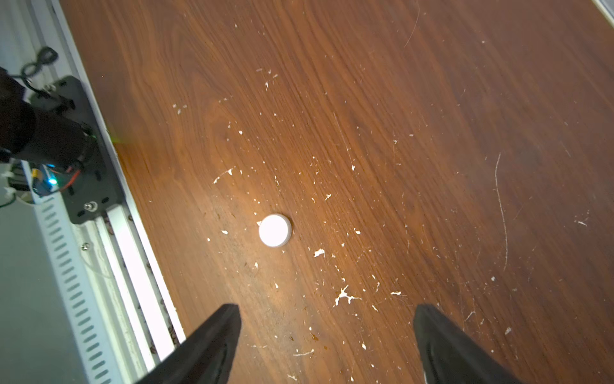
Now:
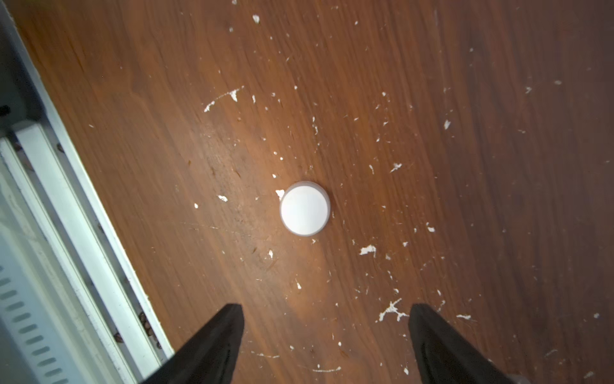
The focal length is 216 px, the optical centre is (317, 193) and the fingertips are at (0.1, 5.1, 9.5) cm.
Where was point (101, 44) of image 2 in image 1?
[160, 157]
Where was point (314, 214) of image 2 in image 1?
[279, 232]
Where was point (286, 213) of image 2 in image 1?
[262, 234]
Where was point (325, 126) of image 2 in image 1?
[282, 180]
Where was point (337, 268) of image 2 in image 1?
[301, 269]
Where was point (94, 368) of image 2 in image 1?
[133, 373]
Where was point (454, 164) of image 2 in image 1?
[363, 189]
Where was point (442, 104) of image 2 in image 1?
[348, 157]
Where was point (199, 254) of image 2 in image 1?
[210, 272]
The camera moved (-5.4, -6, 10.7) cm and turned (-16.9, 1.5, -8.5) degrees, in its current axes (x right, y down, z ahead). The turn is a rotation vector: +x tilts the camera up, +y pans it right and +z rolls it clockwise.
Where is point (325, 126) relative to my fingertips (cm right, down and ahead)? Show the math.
Match in image 1: (282, 180)
Lens distortion: small
Without the rotation = (282, 180) rotated by (16.9, -1.5, 8.5) degrees = (281, 107)
Parallax in x = 281 - 325 = -44 px
Pixels from centre = 281 - 317 = -36 px
Depth = (focal length * move right - pixels from centre * move ahead) / parallax = (216 * (-5.4) - (-36) * 10.7) / (-44) = (-1166.4 - (-385.2)) / (-44) = -781.2 / (-44) = 17.8 cm
Right of the camera ≈ 0.7 cm
Down from the camera ≈ -5.1 cm
Offset = (right, down, depth) - fingertips = (0.7, -5.1, 17.8) - (0.1, 5.1, 9.5) = (0.6, -10.2, 8.3) cm
Between the fingers? no
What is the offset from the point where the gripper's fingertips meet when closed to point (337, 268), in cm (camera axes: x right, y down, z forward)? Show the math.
Match in image 1: (301, 269)
Lens distortion: small
Without the rotation = (301, 269) rotated by (16.9, -1.5, 8.5) degrees = (290, 199)
Parallax in y = 199 - 268 = -69 px
Pixels from centre = 199 - 193 = 6 px
Depth = (focal length * move down - pixels from centre * move ahead) / parallax = (216 * (-6) - 6 * 10.7) / (-69) = (-1296 - 64.2) / (-69) = -1360.2 / (-69) = 19.7 cm
Right of the camera ≈ 1.9 cm
Down from the camera ≈ 6.5 cm
Offset = (right, down, depth) - fingertips = (1.9, 6.5, 19.7) - (0.1, 5.1, 9.5) = (1.8, 1.4, 10.2) cm
Between the fingers? no
